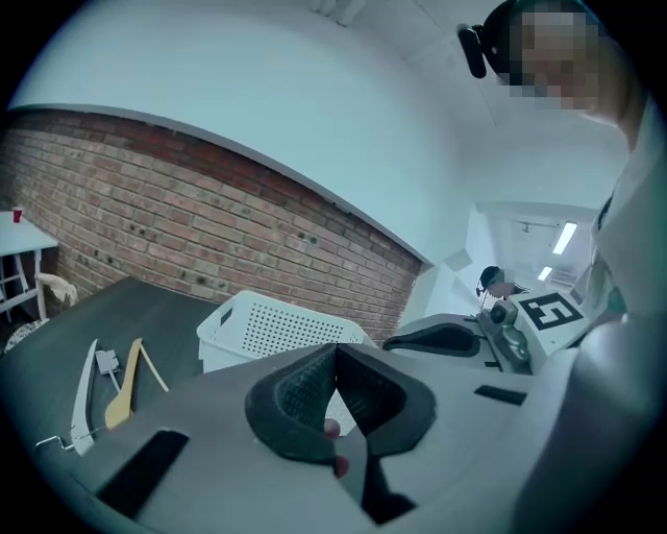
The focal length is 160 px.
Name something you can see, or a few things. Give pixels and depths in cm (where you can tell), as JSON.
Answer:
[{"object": "basket", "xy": [273, 329], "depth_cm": 42.0}, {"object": "white hanger", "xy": [84, 401]}, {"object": "wooden hanger", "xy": [123, 392]}]

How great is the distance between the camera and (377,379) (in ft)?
0.212

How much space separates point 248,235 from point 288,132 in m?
0.482

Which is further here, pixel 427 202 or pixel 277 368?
pixel 427 202

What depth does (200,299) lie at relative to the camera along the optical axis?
58.9 centimetres

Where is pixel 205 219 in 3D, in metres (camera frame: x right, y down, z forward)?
(-0.555, -0.203, 0.557)

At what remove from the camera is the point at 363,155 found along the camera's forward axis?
2.363 ft

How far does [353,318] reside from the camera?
3.537ft

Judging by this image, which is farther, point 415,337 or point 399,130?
point 399,130

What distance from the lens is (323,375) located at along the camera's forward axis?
0.275ft

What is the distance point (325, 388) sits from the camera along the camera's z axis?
0.085 m

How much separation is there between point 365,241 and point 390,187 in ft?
1.206

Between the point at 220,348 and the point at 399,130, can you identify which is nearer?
the point at 220,348

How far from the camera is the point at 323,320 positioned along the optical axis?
0.460 metres

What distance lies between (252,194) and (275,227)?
0.618ft

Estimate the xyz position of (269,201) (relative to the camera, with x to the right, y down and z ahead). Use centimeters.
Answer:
(-30.4, -30.3, 67.9)

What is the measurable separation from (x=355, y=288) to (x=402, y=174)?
2.643 ft

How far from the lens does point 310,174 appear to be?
24.38 inches
